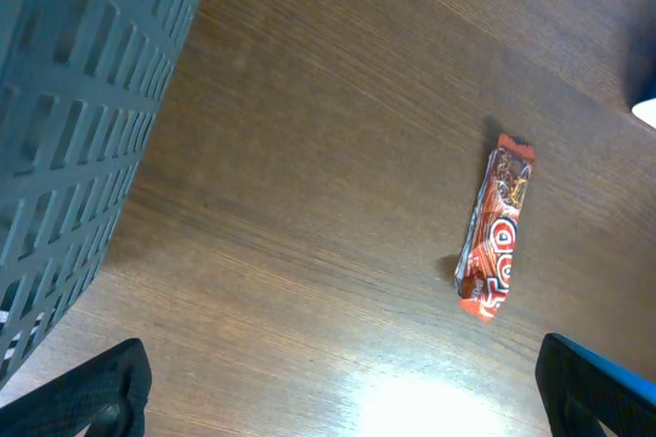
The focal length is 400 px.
Teleop check — nudging the hand 10 centimetres forward, would it still be short of the grey basket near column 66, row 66? (yes/no)

no

Lateral shift needed to align the end effector with the grey basket? A rough figure will do. Spell it out.

left by nine centimetres

